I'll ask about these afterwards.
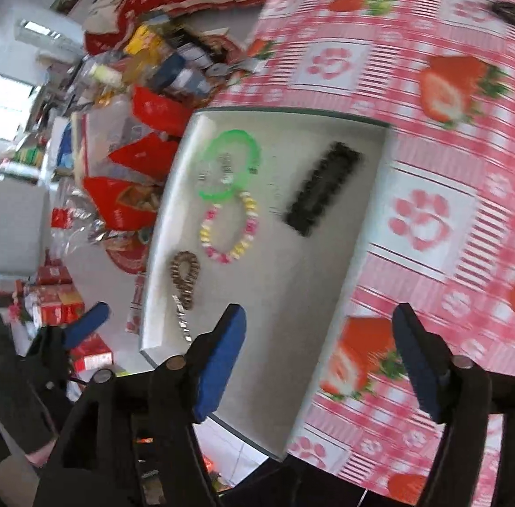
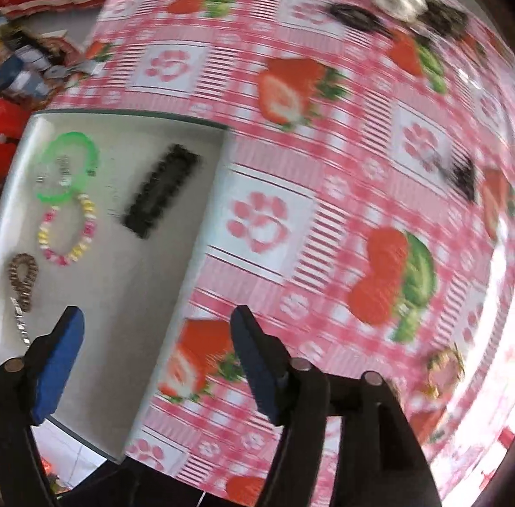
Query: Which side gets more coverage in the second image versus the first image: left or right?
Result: right
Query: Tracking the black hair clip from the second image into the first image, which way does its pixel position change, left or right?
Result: right
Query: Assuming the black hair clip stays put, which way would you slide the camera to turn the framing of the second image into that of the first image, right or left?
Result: left
